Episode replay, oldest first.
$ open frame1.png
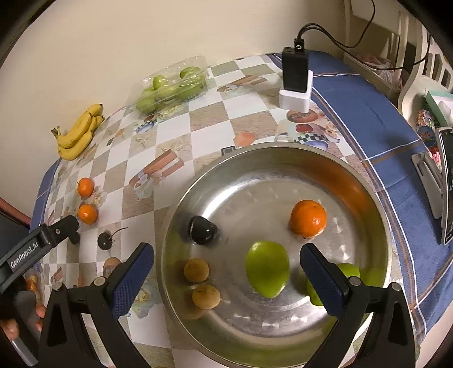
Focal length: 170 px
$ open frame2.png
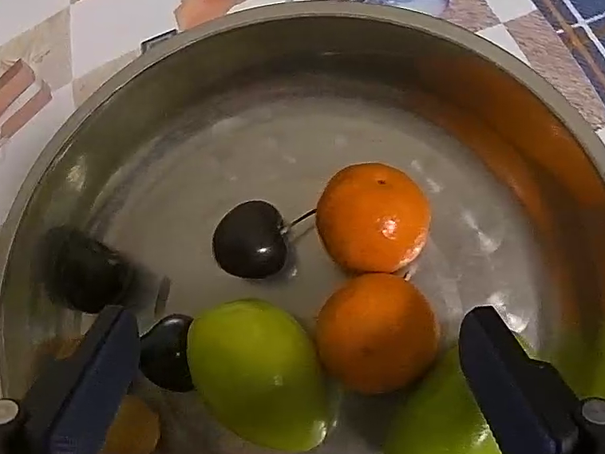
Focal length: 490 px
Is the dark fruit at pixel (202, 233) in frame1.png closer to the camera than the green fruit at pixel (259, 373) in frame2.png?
no
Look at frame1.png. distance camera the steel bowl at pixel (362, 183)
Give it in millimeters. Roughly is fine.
138mm
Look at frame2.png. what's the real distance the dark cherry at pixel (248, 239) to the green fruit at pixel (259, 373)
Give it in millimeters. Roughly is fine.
48mm
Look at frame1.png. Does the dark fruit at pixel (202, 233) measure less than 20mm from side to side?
no
